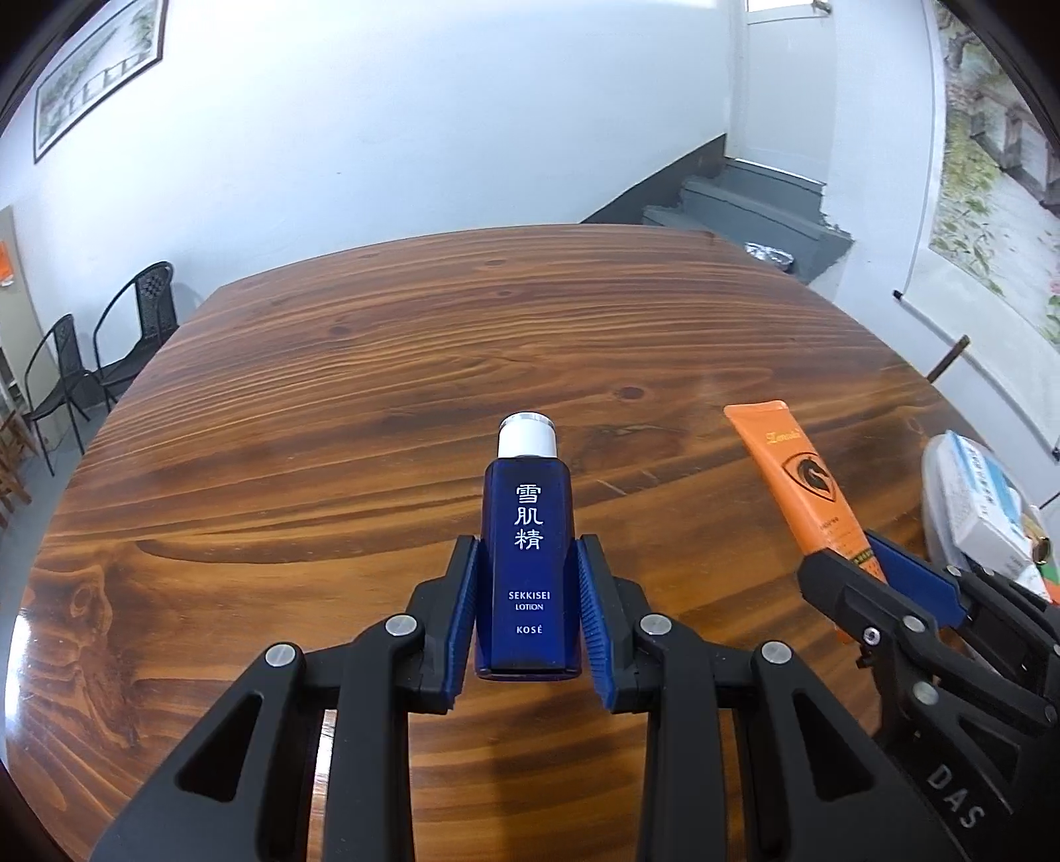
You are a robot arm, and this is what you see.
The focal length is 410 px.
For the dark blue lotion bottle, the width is 0.026 m.
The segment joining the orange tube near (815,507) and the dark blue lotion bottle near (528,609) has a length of 0.097 m.
